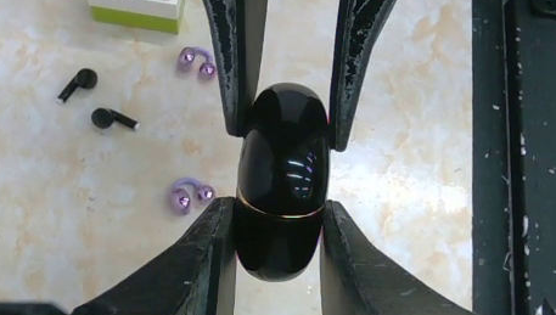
(1) Quick check: how far is the surface at [503, 235] from the surface at [186, 275]?
A: 74.9 cm
B: 34.7 cm
Solution: B
(2) How long would a straight line from the surface at [32, 169] to the surface at [316, 230] be?
A: 27.9 cm
B: 12.8 cm
C: 61.1 cm
Solution: A
(3) Depth estimate for the surface at [186, 275], please.
A: 5.1 cm
B: 2.9 cm
C: 9.1 cm
Solution: C
(4) Give me the range from the camera to the surface at [297, 288].
A: 34.7 cm
B: 71.3 cm
C: 49.8 cm
Solution: A
(5) Depth of the surface at [235, 221] from the viewer?
A: 33.6 cm
B: 13.1 cm
C: 21.0 cm
D: 53.6 cm
Solution: B
